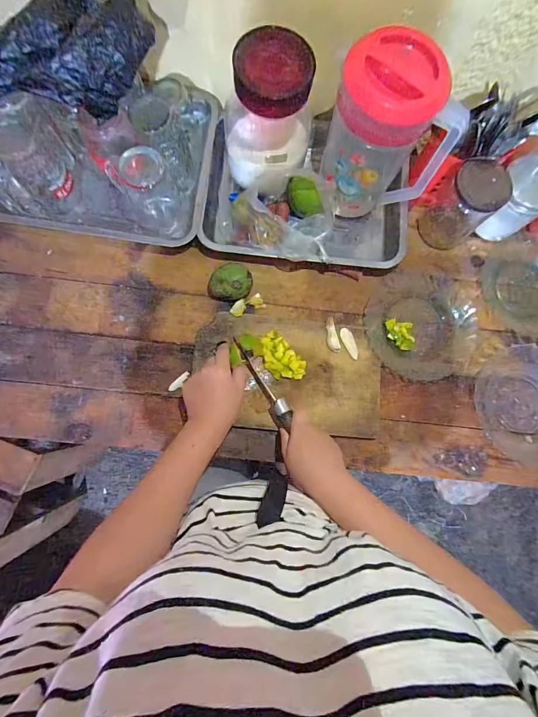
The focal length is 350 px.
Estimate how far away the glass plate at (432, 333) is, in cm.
58.1
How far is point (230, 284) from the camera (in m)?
0.538
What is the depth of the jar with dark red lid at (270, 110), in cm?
49.3
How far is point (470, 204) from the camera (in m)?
0.515
